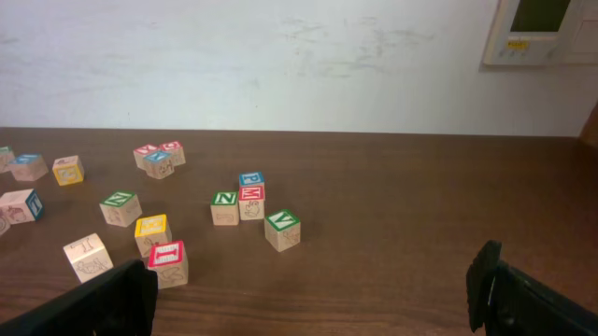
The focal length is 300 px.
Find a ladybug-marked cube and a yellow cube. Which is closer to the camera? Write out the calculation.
Ladybug-marked cube: at (281, 223), depth ≈ 33.0 cm
Yellow cube: at (67, 167), depth ≈ 43.9 cm
Depths: 33.0 < 43.9
Closer to the camera: ladybug-marked cube
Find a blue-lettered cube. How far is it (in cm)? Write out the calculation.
Position in the image: (159, 160)
Edges: (155, 152), (162, 178)
Size in the image = √((162 − 155)² + (178 − 152)²) = 27 px
Real size ≈ 4.0 cm
Distance from the camera = focal length × real size / size in the image = 300 × 4.0 / 27 = 44.4 cm
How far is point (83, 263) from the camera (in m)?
0.288
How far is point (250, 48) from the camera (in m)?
0.548
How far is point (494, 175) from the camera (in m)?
0.481
